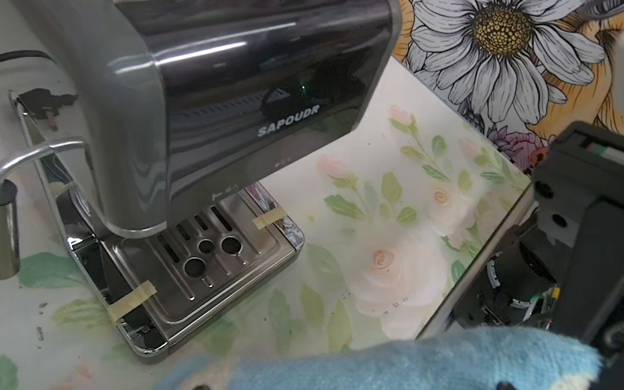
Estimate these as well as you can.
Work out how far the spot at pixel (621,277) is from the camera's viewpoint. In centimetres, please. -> 10.3 centimeters
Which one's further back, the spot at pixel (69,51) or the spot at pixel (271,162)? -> the spot at pixel (271,162)
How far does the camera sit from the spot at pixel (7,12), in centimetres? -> 14.9 centimeters
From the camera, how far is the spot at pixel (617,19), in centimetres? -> 50.7 centimeters
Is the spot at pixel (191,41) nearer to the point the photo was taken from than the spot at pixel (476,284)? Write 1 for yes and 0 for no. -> 1
